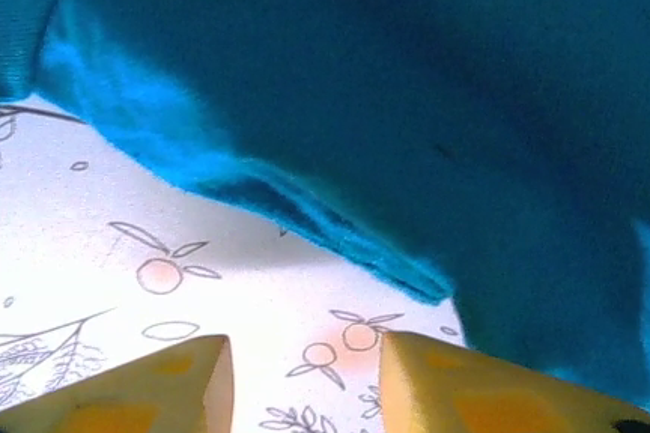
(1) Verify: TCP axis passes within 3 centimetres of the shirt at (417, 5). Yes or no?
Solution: No.
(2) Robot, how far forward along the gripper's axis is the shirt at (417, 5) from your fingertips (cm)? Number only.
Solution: 1.9
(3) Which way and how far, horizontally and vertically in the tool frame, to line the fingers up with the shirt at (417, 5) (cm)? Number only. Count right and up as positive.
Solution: (1.7, 5.3)
